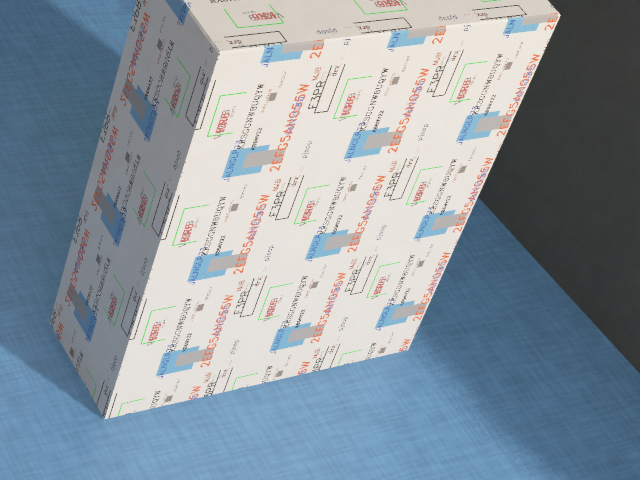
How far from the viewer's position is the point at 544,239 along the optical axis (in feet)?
3.15

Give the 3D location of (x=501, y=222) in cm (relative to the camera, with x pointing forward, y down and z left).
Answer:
(98.4, -0.9, -9.6)

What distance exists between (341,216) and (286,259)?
0.097 feet

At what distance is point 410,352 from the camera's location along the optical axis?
89.0 centimetres

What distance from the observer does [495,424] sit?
871 millimetres

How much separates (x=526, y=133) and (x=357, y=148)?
21.9cm

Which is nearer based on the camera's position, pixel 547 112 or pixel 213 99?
pixel 213 99

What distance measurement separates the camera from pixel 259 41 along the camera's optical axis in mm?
686

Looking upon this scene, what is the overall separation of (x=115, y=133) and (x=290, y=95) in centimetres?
8.4

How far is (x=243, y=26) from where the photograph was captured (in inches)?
27.16

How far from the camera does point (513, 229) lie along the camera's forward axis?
97.8 cm

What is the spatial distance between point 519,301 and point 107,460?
0.830 feet

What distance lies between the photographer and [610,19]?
0.89 meters

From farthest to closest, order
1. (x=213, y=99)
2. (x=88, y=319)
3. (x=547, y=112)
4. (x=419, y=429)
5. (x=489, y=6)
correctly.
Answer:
(x=547, y=112) → (x=419, y=429) → (x=88, y=319) → (x=489, y=6) → (x=213, y=99)

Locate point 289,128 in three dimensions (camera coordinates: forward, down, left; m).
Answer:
(0.725, -0.043, 0.012)

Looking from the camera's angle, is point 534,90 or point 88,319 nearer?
point 88,319

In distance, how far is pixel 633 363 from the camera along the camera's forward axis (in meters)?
0.93

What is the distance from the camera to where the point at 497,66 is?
30.08 inches

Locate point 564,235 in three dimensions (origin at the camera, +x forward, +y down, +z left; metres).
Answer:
(0.948, -0.002, -0.125)

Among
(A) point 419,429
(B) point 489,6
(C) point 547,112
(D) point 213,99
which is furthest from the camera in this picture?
(C) point 547,112

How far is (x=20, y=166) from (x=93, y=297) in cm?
13.9

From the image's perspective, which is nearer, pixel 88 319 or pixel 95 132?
pixel 88 319

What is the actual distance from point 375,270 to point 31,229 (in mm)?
170
